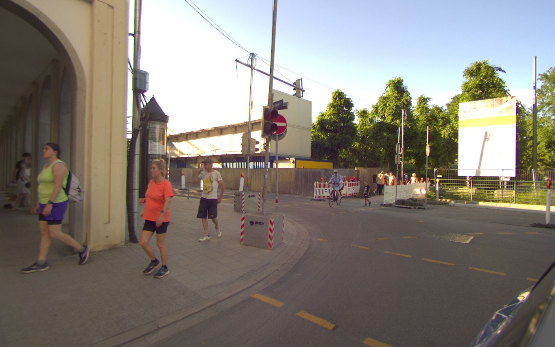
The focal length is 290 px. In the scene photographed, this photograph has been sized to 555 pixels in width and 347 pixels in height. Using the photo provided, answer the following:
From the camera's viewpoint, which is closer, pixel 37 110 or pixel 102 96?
pixel 102 96

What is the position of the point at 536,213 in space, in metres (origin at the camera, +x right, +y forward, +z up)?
(12.20, 13.31, -1.94)

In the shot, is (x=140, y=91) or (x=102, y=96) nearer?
(x=102, y=96)

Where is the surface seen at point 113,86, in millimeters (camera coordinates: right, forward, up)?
(-2846, 5083, 1426)

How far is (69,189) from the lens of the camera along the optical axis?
411 centimetres

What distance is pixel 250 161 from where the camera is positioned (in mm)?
27219

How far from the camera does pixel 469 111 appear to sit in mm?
19292

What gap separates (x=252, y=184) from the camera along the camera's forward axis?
83.1 feet

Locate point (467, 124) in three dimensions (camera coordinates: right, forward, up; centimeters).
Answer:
(1305, 1936, 294)

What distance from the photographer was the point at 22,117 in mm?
10380

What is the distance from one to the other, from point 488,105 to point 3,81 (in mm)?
24220

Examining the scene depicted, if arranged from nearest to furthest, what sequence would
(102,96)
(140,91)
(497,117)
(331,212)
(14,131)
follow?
(102,96)
(140,91)
(331,212)
(14,131)
(497,117)

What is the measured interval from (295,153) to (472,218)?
1825 cm

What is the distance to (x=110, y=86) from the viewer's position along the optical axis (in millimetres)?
5072

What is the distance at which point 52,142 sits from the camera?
400 centimetres

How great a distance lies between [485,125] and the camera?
18674mm

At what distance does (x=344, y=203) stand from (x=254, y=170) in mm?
11696

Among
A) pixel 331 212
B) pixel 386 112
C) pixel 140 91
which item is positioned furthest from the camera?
pixel 386 112

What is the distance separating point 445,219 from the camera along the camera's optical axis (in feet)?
33.0

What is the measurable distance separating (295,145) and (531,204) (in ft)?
57.6

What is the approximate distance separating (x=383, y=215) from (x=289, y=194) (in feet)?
34.8

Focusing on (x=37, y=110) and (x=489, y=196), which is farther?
(x=489, y=196)

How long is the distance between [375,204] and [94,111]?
13151mm
